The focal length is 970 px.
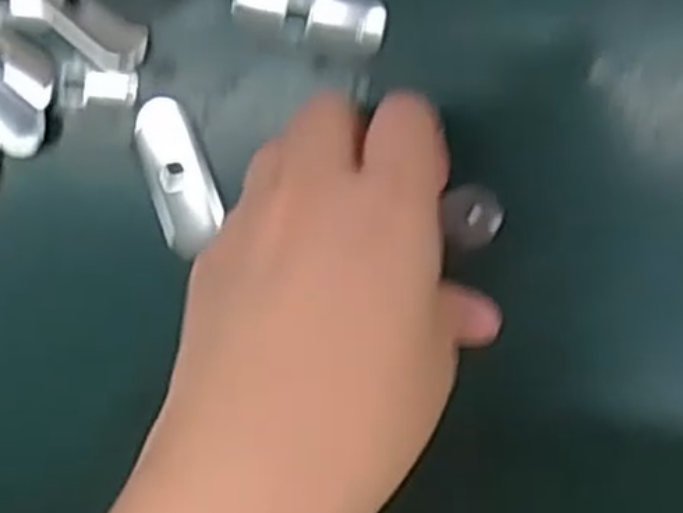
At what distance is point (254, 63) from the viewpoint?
0.317 m

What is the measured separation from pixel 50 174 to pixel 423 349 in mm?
157

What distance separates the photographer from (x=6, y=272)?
0.341 metres

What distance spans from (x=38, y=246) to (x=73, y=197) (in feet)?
0.071

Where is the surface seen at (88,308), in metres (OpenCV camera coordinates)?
(-0.086, 0.017, 0.336)

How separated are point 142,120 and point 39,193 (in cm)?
4.6

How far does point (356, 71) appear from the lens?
0.313 m

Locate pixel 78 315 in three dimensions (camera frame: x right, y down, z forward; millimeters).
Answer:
(-90, 20, 337)

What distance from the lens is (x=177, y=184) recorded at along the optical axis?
32.4cm

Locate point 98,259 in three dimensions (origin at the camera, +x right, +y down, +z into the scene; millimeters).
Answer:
(-83, 1, 334)

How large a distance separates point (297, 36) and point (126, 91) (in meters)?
0.062

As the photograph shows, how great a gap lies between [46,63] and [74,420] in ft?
0.400

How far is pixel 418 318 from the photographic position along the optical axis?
9.60 inches

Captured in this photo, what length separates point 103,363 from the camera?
33.5cm

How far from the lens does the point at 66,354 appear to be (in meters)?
0.338

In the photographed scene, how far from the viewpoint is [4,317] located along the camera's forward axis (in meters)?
0.342

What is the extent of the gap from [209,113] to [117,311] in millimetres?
74

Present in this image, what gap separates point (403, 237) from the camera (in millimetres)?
242
